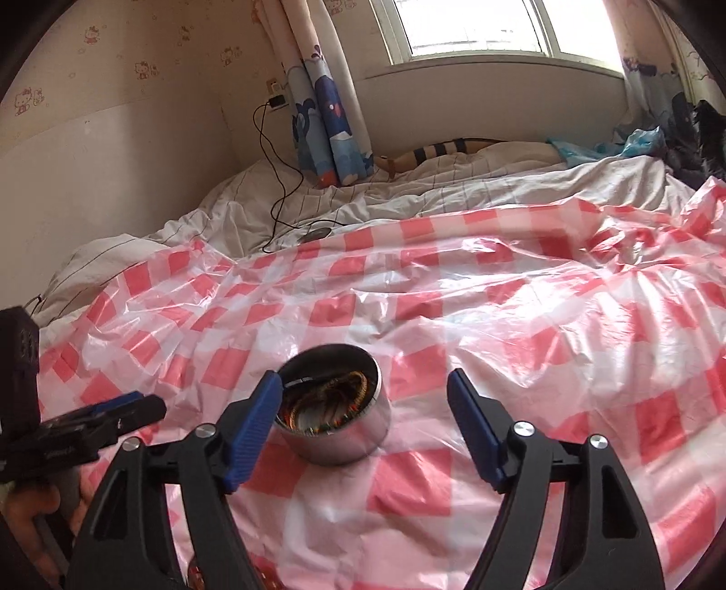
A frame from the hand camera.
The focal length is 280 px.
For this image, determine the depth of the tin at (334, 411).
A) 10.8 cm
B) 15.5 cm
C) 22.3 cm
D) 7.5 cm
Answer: C)
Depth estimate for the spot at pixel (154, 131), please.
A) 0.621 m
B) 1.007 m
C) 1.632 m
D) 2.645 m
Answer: A)
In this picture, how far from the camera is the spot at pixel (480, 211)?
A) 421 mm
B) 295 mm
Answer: A)
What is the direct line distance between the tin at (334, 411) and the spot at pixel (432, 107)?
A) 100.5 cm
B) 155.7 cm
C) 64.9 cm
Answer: A)
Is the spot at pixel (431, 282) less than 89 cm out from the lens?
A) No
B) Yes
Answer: B)
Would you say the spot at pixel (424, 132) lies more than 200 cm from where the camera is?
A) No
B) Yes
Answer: A)
